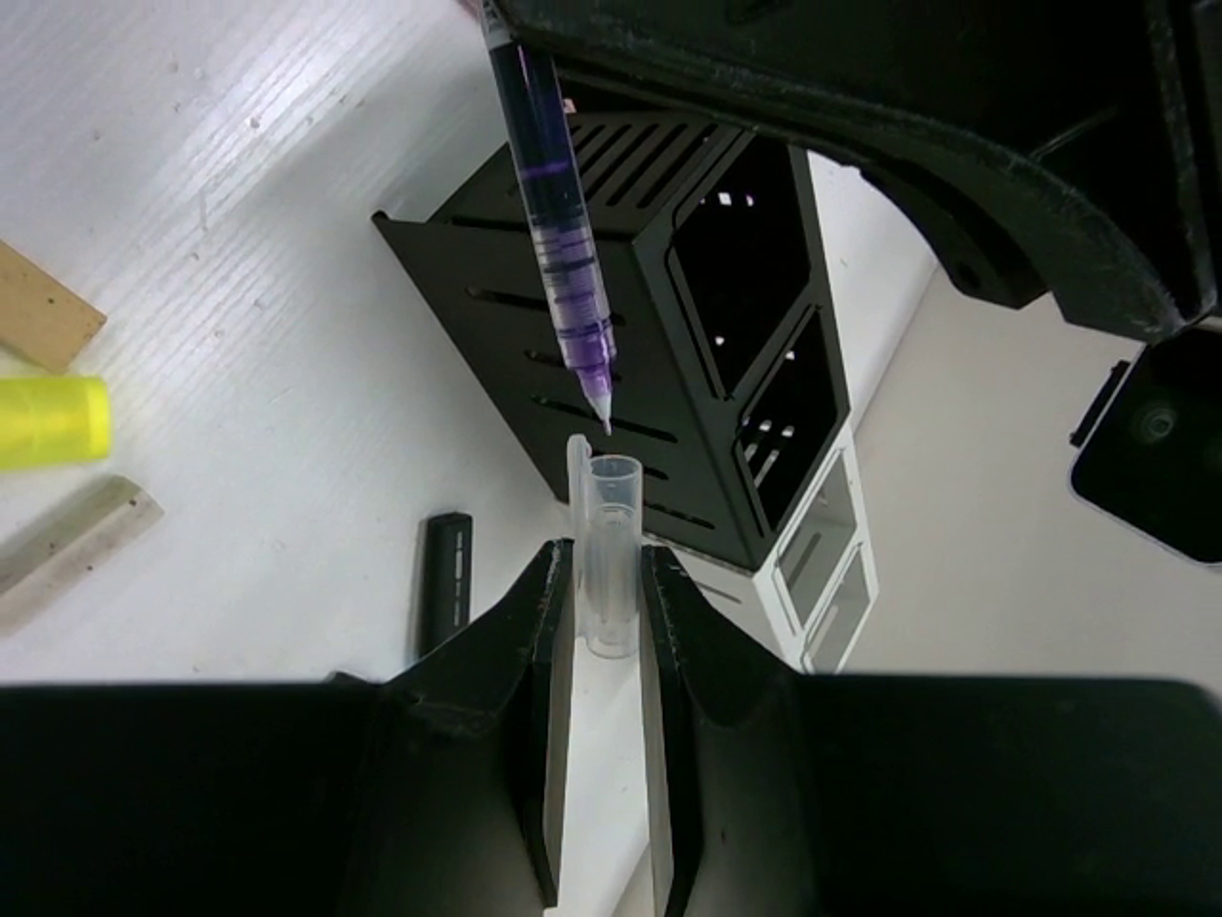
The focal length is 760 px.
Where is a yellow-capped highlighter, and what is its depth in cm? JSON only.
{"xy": [52, 419], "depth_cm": 21.2}
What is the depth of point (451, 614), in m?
0.361
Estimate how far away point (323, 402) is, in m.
0.296
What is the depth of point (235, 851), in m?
0.029
